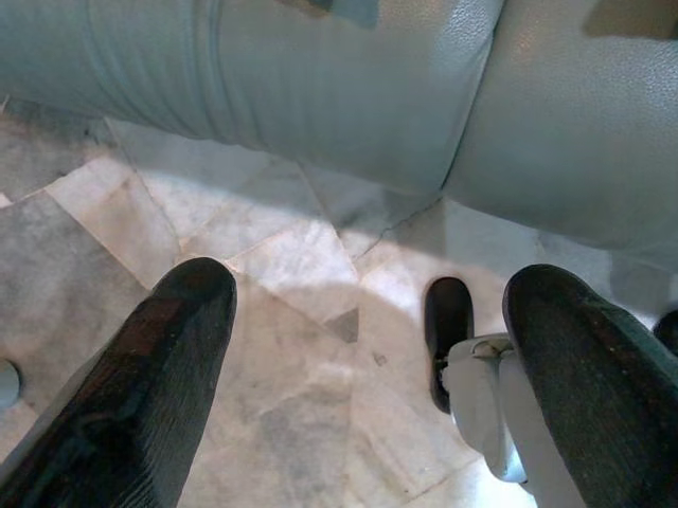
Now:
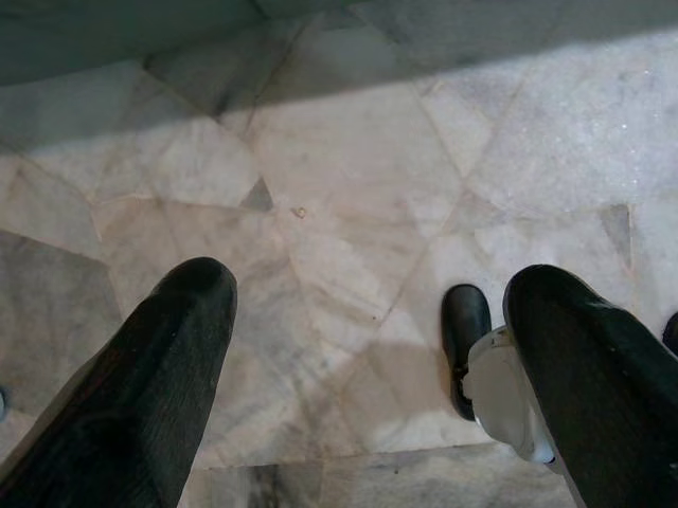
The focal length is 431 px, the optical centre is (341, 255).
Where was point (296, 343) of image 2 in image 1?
[321, 477]
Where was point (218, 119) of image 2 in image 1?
[340, 231]
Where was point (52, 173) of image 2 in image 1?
[155, 199]
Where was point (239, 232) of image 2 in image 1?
[313, 348]
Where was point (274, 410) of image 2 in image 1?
out of view
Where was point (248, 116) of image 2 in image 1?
[370, 244]
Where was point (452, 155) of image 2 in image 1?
hidden
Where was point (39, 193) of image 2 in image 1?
[135, 212]
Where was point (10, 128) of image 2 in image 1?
[133, 136]
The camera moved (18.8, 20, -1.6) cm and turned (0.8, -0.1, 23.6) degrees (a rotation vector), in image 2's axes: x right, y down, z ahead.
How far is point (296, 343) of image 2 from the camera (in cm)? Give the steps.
Same point in image 1: (321, 477)
Lens distortion: small
With the camera's turn undone = (321, 477) rotated by (-0.8, 0.1, -23.6) degrees = (414, 474)
Shift in y = 474 - 343 = 131 px
Pixels from centre = 474 - 255 = 219 px
Depth = (focal length · move down - pixels from centre · move ahead) / shift = (431 · 20 - 219 · (-1.6)) / 131 = (8620 - (-350.4)) / 131 = 8970.4 / 131 = 68.5 cm
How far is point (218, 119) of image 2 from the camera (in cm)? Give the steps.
Same point in image 1: (340, 231)
Lens distortion: small
With the camera's turn undone = (340, 231) rotated by (-0.8, 0.1, -23.6) degrees = (332, 239)
Shift in y = 239 - 119 = 120 px
Pixels from centre = 239 - 255 = -16 px
Depth = (focal length · move down - pixels from centre · move ahead) / shift = (431 · 20 - (-16) · (-1.6)) / 120 = (8620 - 25.6) / 120 = 8594.4 / 120 = 71.6 cm
